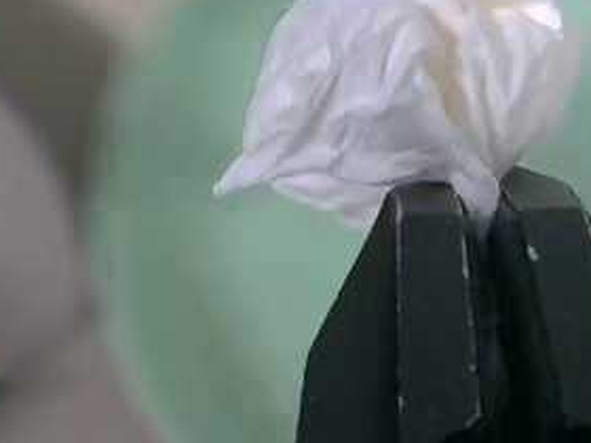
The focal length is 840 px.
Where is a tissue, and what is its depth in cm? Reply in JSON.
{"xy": [410, 79], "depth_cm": 9.4}
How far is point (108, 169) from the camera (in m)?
0.188
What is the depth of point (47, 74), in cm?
20.7
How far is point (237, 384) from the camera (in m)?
0.162
